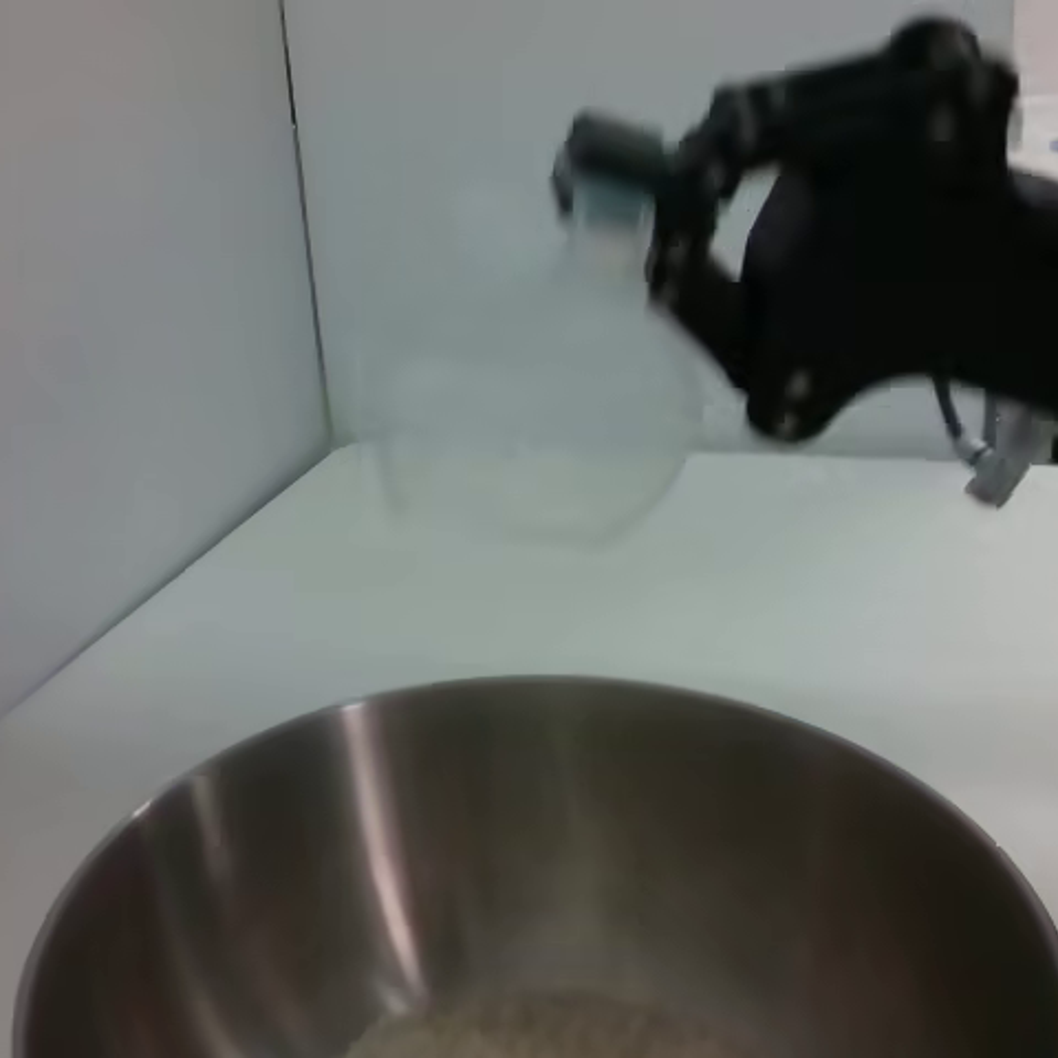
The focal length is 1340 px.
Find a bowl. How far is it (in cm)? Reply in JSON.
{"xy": [697, 858], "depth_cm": 37.3}
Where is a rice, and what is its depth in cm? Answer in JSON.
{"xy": [565, 1023], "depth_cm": 37.8}
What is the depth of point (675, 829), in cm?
37.7
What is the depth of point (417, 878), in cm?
39.2
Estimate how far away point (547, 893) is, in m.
0.392
